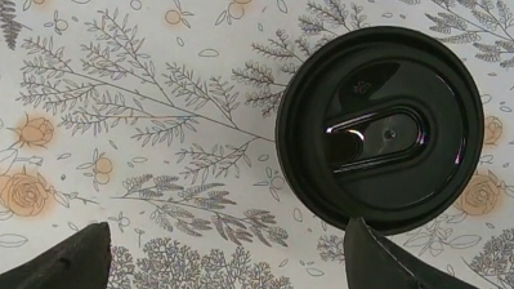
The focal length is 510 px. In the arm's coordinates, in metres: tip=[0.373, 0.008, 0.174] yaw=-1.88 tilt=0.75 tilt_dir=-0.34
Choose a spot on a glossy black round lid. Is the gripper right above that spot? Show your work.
Glossy black round lid: pixel (381, 115)
Where the gripper would land: (223, 169)
Gap right in the picture ≈ 0.062 m
Gap up in the picture ≈ 0.035 m
Picture right, in the arm's axes = (cos(yaw), sin(yaw)) = (cos(-1.88), sin(-1.88)) = (-0.304, -0.953)
Picture up, in the arm's axes = (-sin(yaw), cos(yaw)) = (0.953, -0.304)
Move = gap right · picture right + gap up · picture up = 0.062 · (-0.304, -0.953) + 0.035 · (0.953, -0.304) = (0.015, -0.070) m
Goal = tip + move = (0.373, 0.008) + (0.015, -0.070) = (0.388, -0.062) m
Distance to move = √(0.015² + (-0.070)²) = 0.072 m
Lined up (within 0.02 m)? 0.072 ≥ 0.02, so no
